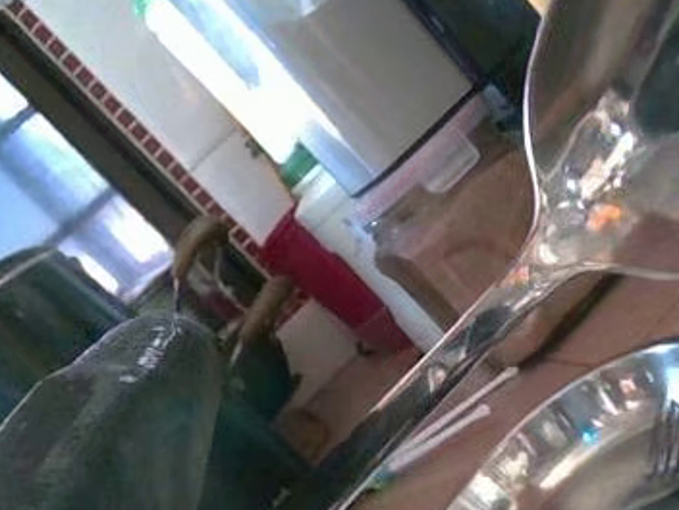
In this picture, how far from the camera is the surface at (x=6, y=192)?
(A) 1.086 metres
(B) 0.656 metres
A
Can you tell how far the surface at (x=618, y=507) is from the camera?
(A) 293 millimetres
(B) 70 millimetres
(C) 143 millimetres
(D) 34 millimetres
A
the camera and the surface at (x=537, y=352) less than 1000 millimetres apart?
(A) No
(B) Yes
B
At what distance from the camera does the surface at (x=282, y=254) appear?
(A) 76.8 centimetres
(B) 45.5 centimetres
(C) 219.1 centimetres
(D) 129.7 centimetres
A
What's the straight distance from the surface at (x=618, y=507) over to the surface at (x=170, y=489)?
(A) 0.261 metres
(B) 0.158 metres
A
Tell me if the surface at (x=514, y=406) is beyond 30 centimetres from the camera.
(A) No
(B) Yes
B
